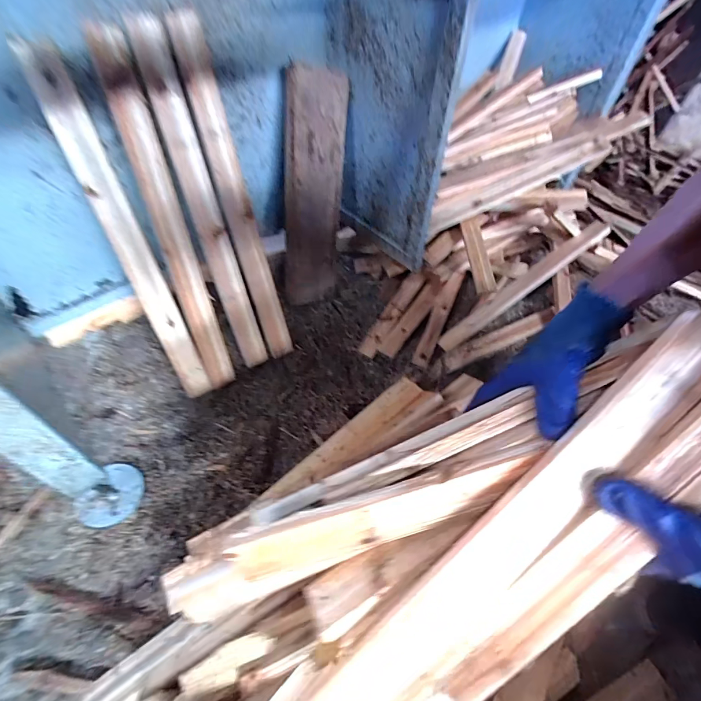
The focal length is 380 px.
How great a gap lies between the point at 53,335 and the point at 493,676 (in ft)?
2.892

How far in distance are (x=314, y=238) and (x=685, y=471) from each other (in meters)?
0.775

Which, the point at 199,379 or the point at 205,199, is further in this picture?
the point at 199,379

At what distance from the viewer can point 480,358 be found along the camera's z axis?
89.9 cm

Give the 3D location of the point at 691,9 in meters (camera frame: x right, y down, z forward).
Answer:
(1.092, -1.092, 1.231)

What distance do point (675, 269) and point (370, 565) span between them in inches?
15.15

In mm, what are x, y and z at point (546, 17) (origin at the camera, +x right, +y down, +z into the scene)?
(510, -867, 1002)

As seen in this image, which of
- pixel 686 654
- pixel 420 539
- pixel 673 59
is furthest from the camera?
pixel 673 59

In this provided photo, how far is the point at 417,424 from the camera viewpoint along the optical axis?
63.0 cm

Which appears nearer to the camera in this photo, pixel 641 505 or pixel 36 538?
pixel 641 505

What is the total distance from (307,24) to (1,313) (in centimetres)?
74.8

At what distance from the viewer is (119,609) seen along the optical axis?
1.974ft

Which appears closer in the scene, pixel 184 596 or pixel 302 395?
pixel 184 596

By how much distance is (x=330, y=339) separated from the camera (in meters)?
0.945

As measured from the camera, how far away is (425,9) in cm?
56.5

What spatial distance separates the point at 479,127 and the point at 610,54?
1.386 ft

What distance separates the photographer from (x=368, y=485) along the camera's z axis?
378mm

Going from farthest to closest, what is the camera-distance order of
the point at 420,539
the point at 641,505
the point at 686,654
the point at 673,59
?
the point at 673,59
the point at 686,654
the point at 420,539
the point at 641,505

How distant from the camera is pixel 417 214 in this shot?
80.9 cm

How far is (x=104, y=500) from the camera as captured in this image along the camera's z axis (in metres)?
0.685

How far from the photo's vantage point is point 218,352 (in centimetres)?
81.5

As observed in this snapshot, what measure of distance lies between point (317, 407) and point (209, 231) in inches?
16.16

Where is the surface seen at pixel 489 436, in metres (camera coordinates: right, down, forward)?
(0.131, 0.082, 0.363)
